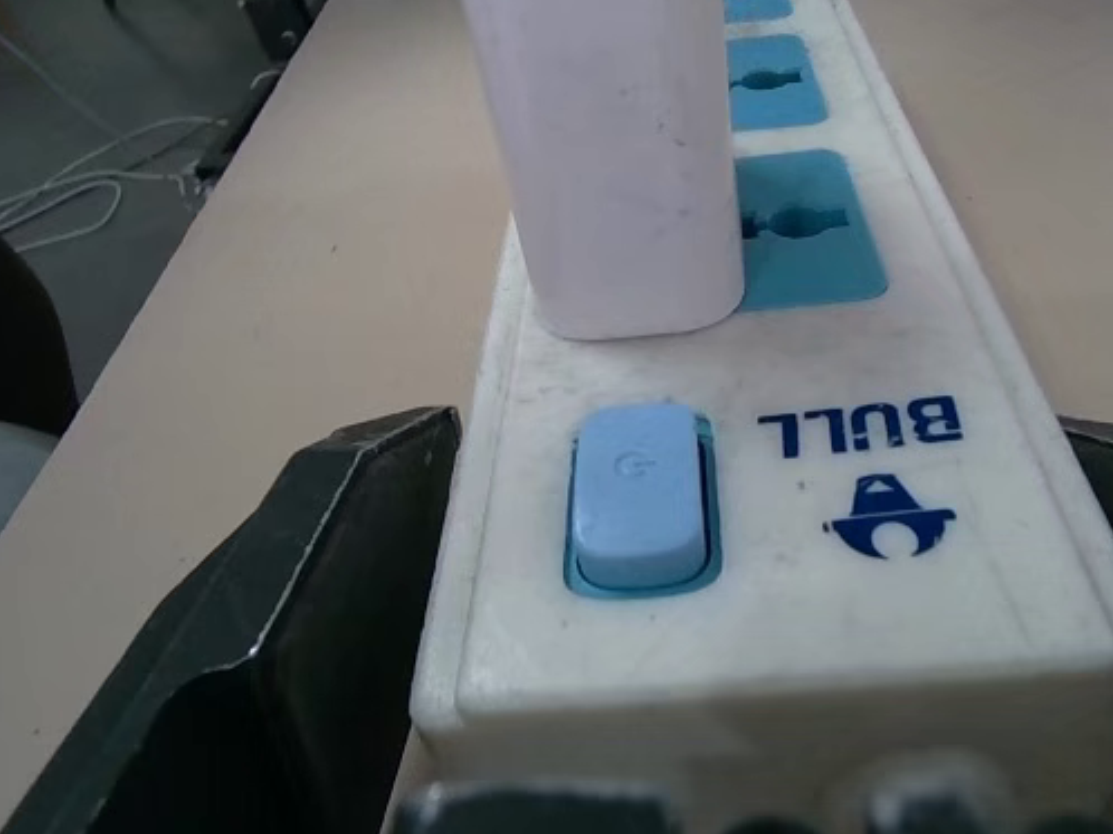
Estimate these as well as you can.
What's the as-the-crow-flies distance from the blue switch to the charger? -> Around 3.5cm.
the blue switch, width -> Around 1.1cm.
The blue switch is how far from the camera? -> Around 7.2cm.
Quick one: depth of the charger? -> Around 7.5cm.
